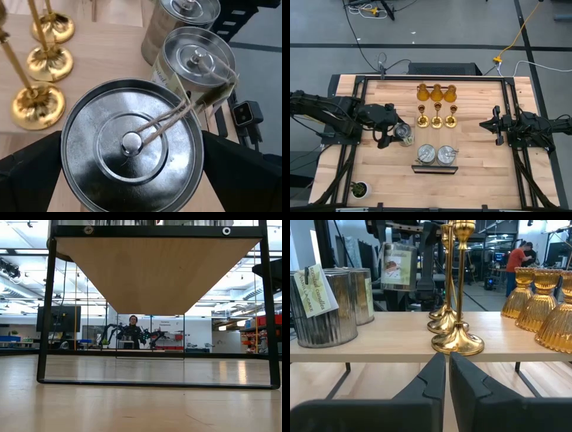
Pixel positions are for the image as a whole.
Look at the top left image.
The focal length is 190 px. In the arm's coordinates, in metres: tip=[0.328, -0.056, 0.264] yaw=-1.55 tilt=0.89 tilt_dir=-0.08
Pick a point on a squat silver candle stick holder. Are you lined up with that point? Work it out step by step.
Squat silver candle stick holder: at (130, 144)
Spot straight below the gripper: (132, 140)
Offset right in the picture: about -0.004 m
Offset up in the picture: about -0.007 m
Picture right, in the arm's axes = (cos(yaw), sin(yaw)) = (cos(-1.55), sin(-1.55)) = (0.021, -1.000)
Picture up, in the arm's axes = (-sin(yaw), cos(yaw)) = (1.000, 0.021)
Move = offset right * picture right + offset up * picture up = -0.004 * (0.021, -1.000) + (-0.007) * (1.000, 0.021) = (-0.007, 0.004) m
Target = tip + move = (0.328, -0.056) + (-0.007, 0.004) = (0.321, -0.052) m
Length of the move = sqrt((-0.007)^2 + 0.004^2) = 0.008 m
Lined up (within 0.02 m)? 0.008 < 0.02, so yes
